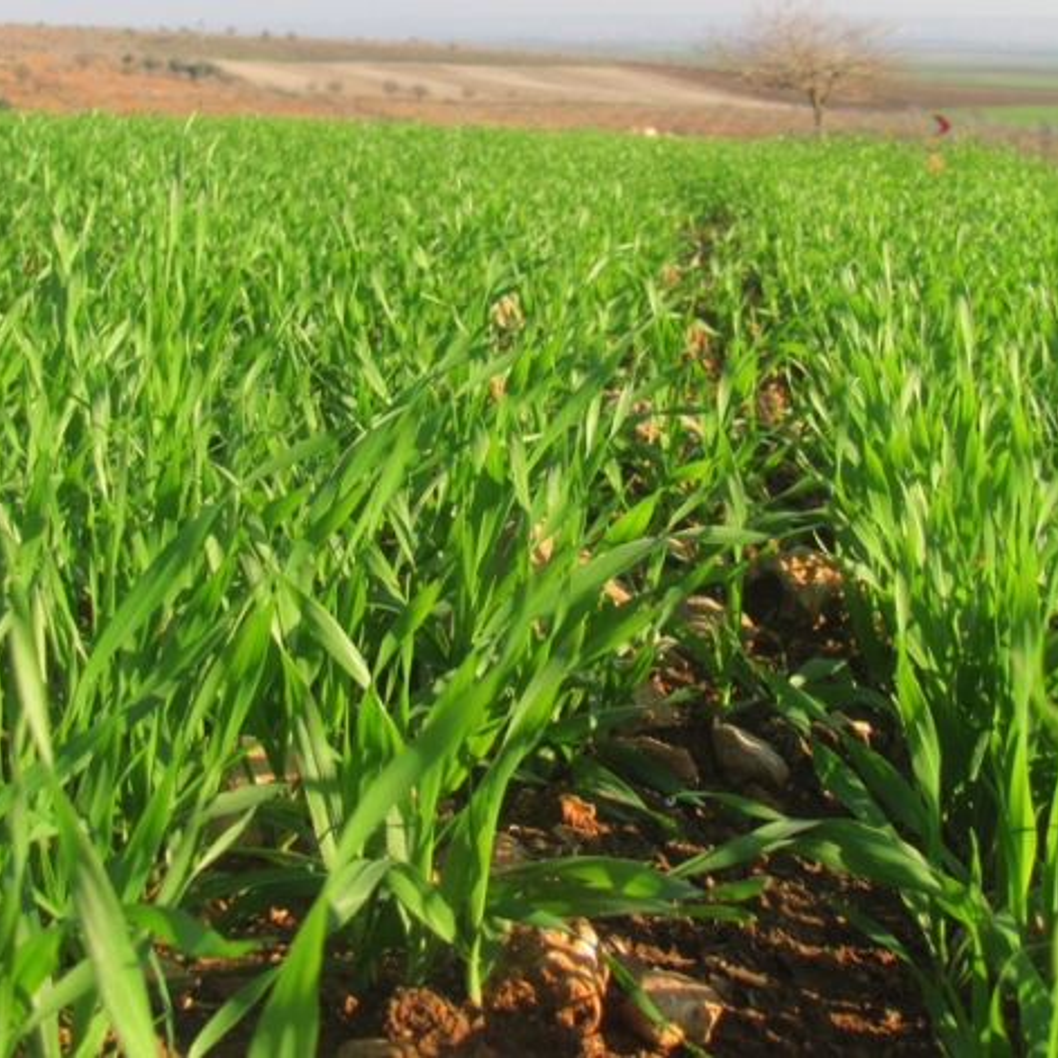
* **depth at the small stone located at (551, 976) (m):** 0.714
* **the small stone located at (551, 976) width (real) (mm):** 40
